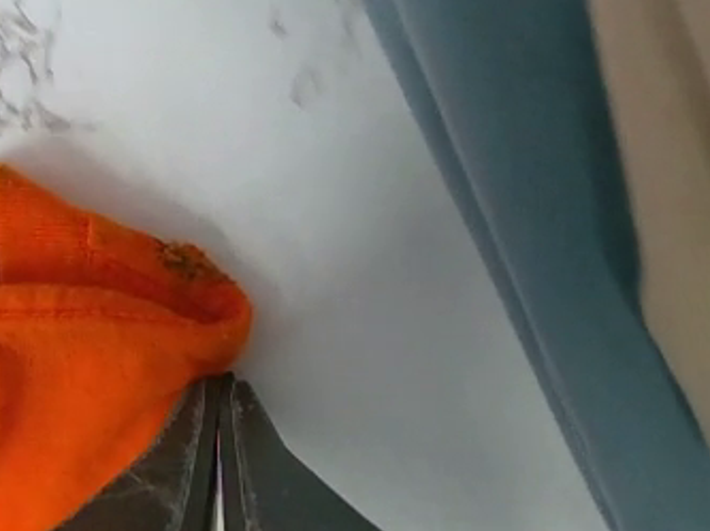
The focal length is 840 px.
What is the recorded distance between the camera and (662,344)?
95mm

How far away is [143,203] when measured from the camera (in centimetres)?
15.3

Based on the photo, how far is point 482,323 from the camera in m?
0.142

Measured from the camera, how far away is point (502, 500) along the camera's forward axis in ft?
0.469

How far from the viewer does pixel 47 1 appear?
15.5 cm

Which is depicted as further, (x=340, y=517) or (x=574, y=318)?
(x=574, y=318)

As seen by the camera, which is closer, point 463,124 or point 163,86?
point 463,124

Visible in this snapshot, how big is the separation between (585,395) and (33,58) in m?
0.116

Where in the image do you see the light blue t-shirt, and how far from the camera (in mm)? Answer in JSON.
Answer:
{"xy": [489, 90], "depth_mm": 109}

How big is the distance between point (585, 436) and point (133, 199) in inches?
3.47

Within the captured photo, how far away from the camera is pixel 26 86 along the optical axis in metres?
0.157

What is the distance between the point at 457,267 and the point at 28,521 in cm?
9.3

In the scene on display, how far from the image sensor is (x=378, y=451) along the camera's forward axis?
0.147m

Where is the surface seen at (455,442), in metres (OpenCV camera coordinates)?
(0.017, 0.030, 0.144)

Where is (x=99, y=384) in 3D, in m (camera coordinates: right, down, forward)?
(-0.046, 0.022, 0.145)

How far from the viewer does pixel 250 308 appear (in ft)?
0.484

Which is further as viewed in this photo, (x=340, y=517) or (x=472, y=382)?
(x=472, y=382)

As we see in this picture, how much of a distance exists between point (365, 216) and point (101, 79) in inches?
2.24
